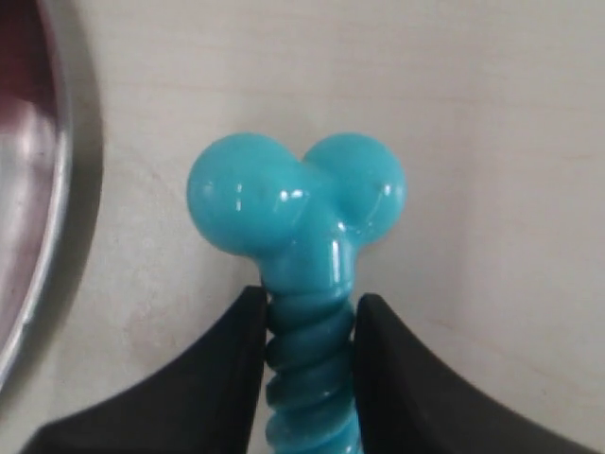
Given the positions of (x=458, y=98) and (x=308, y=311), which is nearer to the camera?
(x=308, y=311)

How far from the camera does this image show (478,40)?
161 mm

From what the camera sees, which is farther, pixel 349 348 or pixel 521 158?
pixel 521 158

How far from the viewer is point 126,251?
0.14 meters

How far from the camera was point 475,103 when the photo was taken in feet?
0.52

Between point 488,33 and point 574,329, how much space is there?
0.339 feet

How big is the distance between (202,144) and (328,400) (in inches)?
3.36

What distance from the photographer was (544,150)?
0.16m

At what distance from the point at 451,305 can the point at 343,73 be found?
0.08 meters

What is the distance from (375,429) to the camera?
92 millimetres

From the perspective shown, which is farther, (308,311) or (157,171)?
(157,171)

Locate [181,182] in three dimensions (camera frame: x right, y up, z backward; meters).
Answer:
(-0.038, 0.008, -0.148)

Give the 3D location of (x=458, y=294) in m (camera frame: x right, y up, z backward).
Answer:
(0.051, -0.028, -0.153)

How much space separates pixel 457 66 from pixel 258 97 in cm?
6.8

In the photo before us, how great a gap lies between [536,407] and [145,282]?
5.16 inches

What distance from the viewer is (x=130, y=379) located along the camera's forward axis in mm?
142

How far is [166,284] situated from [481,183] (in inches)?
4.23

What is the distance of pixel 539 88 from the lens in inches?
6.34

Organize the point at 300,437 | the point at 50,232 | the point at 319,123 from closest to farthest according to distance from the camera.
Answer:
the point at 300,437
the point at 50,232
the point at 319,123

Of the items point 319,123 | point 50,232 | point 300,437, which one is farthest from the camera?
point 319,123

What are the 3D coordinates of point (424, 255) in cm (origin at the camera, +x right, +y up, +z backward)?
(4.0, -1.6, -15.3)

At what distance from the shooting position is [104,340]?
0.14 m

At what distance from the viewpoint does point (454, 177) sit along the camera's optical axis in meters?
0.16
